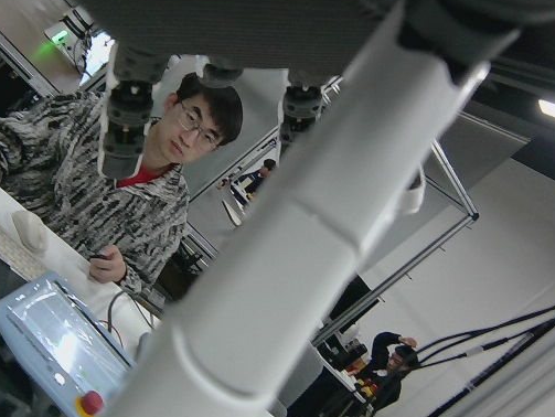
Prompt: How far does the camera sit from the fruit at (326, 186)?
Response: Not in this picture.

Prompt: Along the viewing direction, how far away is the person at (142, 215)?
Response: Around 140.1 centimeters.

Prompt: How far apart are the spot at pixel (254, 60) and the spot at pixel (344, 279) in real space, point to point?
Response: Around 5.1 centimeters.

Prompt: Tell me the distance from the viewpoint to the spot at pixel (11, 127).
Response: Around 124.5 centimeters.

